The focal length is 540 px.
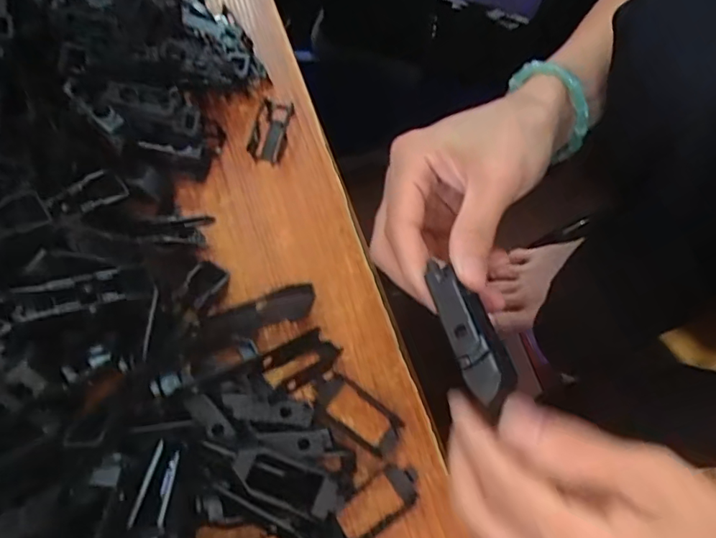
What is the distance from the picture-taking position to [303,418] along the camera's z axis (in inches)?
10.15

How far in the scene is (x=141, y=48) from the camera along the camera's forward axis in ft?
0.97

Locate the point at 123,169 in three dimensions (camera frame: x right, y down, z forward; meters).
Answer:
(-0.129, -0.055, 0.295)

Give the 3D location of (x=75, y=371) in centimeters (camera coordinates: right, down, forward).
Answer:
(-13.8, 5.0, 26.1)

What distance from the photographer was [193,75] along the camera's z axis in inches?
12.16

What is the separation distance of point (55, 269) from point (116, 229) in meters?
0.04

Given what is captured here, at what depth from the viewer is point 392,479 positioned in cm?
26.6

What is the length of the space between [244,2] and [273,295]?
0.656ft

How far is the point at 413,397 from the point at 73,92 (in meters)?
0.24

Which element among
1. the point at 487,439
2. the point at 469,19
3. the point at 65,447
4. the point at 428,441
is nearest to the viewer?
the point at 487,439

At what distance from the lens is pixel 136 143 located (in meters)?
0.29

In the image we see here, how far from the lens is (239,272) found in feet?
0.98

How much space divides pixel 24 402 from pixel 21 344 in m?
0.03

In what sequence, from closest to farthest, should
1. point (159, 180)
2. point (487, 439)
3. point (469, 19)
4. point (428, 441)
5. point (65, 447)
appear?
point (487, 439), point (65, 447), point (428, 441), point (159, 180), point (469, 19)

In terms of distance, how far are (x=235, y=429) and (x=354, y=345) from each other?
0.241 ft

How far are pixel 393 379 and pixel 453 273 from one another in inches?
3.13

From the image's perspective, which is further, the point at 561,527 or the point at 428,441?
the point at 428,441

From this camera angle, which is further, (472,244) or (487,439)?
(472,244)

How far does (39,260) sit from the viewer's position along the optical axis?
0.26m

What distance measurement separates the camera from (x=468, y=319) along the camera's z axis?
0.22 metres

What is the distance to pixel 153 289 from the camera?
272mm

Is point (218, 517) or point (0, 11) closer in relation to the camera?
point (218, 517)

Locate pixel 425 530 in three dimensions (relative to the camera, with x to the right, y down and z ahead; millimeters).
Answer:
(33, 127, 261)
